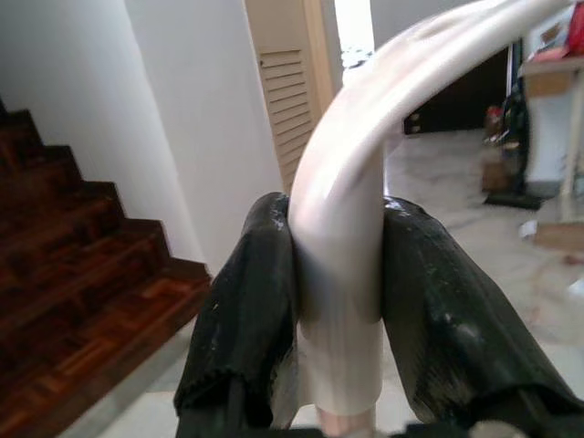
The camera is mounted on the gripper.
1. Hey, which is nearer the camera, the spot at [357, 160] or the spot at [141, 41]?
The spot at [357, 160]
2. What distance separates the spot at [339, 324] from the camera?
8.3 cm
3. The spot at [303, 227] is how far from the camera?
7.2 cm
